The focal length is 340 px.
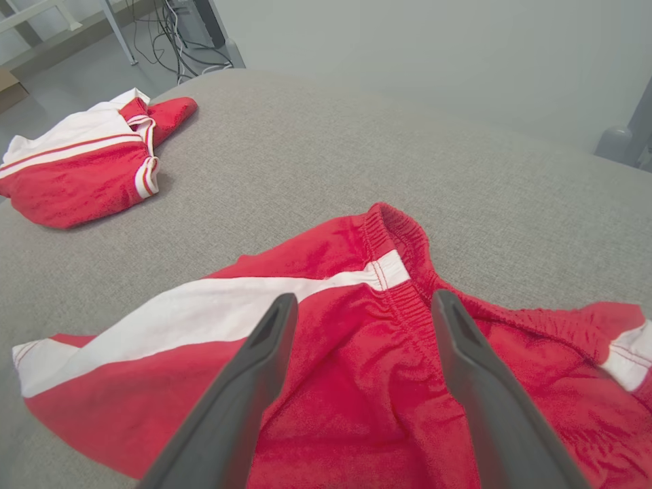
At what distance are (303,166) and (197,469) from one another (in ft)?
0.870

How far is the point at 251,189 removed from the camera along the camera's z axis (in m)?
0.296

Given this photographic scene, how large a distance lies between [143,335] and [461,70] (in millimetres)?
590

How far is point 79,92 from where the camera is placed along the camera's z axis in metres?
1.581

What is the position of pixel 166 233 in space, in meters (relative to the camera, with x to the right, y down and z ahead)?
(-0.130, -0.008, 0.288)

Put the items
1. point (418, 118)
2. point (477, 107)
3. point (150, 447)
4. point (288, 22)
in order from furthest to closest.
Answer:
1. point (288, 22)
2. point (477, 107)
3. point (418, 118)
4. point (150, 447)

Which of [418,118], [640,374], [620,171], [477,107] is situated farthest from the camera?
[477,107]

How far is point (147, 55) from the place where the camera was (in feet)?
5.408

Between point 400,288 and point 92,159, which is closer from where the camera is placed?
point 400,288

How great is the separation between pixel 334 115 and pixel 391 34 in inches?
14.30

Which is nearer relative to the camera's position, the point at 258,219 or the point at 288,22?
the point at 258,219

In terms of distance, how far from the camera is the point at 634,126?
410 millimetres

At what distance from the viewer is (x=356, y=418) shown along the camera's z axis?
0.436 feet

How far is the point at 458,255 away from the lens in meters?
0.210

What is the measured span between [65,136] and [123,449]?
32.8 cm

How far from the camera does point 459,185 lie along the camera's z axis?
251 mm

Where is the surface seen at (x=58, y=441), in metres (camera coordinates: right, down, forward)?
(-0.160, 0.118, 0.200)

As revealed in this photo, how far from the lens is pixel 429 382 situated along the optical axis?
0.136 m

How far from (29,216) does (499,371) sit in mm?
406

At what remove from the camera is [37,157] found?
33.7 cm

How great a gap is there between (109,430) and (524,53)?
605mm

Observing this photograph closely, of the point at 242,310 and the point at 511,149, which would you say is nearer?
the point at 242,310

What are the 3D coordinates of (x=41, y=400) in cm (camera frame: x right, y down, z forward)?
(-13.5, 7.4, 16.2)
